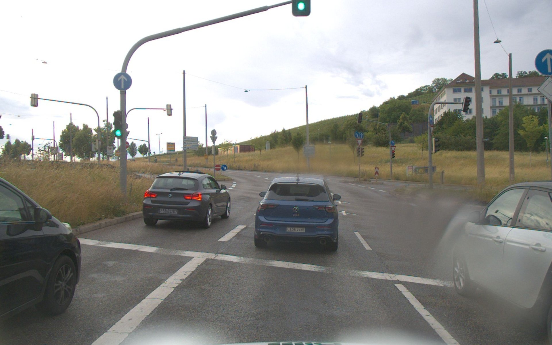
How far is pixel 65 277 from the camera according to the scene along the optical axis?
16.4 feet

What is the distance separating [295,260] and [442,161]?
2431 inches

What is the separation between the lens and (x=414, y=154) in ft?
258

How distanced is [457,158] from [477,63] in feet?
153

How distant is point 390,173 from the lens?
5187cm

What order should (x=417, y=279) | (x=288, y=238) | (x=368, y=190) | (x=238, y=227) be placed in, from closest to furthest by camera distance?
1. (x=417, y=279)
2. (x=288, y=238)
3. (x=238, y=227)
4. (x=368, y=190)

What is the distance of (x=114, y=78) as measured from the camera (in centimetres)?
1481

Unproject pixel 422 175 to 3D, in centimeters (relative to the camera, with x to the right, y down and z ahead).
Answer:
(1478, 55, 4837)

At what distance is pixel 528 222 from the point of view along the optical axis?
491 centimetres

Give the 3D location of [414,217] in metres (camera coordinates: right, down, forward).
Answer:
(4.90, 1.66, 16.95)

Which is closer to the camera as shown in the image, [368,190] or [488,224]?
[488,224]

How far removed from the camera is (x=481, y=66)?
2537 cm

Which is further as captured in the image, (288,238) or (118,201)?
(118,201)

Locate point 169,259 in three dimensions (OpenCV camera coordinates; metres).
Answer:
(-1.95, 1.50, 8.14)

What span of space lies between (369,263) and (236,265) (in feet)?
7.85

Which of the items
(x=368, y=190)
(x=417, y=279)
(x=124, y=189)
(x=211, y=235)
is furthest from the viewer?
(x=368, y=190)

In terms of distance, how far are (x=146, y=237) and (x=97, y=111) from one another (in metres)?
31.9

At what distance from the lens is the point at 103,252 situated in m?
8.62

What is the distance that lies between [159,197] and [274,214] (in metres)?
4.05

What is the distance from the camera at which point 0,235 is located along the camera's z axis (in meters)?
4.18

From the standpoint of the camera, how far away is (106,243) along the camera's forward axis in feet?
31.6

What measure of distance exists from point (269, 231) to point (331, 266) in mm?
1439

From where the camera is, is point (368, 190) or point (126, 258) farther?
point (368, 190)
